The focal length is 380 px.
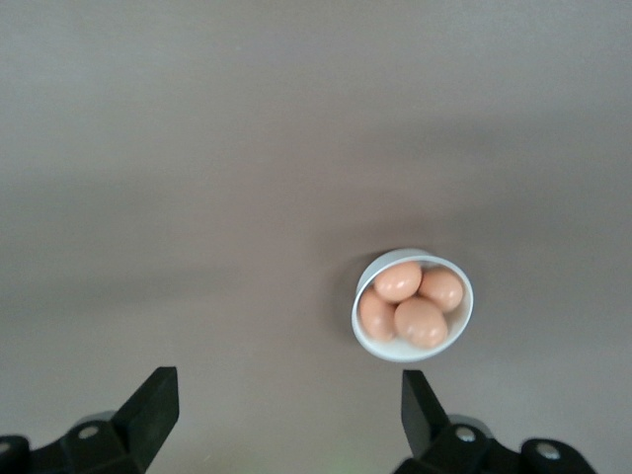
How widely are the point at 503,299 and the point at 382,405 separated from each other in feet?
0.642

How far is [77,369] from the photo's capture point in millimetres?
427

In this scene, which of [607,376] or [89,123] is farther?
[607,376]

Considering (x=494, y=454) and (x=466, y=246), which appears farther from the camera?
(x=466, y=246)

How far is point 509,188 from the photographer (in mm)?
377

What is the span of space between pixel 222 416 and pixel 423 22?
47.3cm

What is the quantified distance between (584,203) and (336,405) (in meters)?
0.359

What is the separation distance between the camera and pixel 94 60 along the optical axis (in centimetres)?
31.1

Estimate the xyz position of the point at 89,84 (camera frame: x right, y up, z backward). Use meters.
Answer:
(-0.192, 0.129, -0.318)

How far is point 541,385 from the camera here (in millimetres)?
481

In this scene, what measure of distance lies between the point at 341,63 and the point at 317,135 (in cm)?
6.3

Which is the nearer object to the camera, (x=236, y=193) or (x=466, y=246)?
(x=236, y=193)

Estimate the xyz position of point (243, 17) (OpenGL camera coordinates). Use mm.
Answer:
(-61, 179, -306)

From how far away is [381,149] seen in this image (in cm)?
35.5

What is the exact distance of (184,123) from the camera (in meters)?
0.335

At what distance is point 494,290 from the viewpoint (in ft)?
1.384

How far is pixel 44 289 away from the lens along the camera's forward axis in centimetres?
38.7
